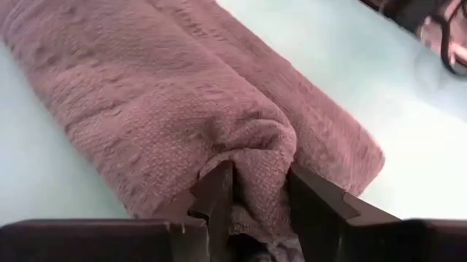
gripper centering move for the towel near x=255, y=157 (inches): left 0.1, up 0.4
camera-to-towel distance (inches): 3.9
